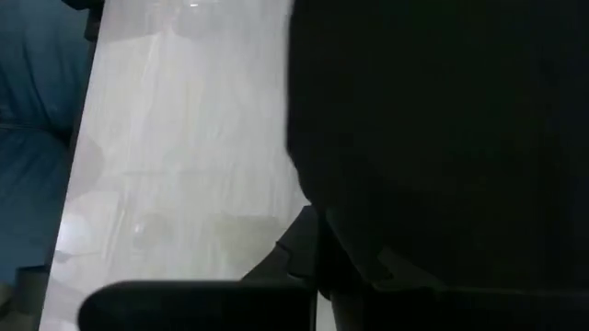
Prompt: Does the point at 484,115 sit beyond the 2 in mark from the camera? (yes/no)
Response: yes

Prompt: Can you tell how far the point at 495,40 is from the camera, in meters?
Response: 0.129

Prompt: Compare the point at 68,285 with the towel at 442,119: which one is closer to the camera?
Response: towel at 442,119

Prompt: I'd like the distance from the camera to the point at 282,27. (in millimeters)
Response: 162

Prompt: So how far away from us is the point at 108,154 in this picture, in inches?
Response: 7.2

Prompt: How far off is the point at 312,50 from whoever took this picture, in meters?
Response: 0.152

